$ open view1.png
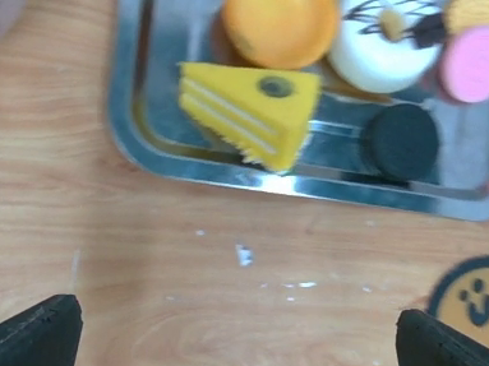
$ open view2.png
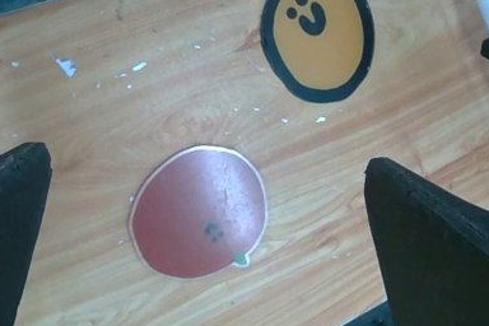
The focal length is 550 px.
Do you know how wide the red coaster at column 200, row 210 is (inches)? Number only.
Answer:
3.5
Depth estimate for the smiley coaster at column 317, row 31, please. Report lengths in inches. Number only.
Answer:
14.3
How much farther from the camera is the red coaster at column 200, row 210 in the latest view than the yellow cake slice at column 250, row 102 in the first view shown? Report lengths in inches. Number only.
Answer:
2.7
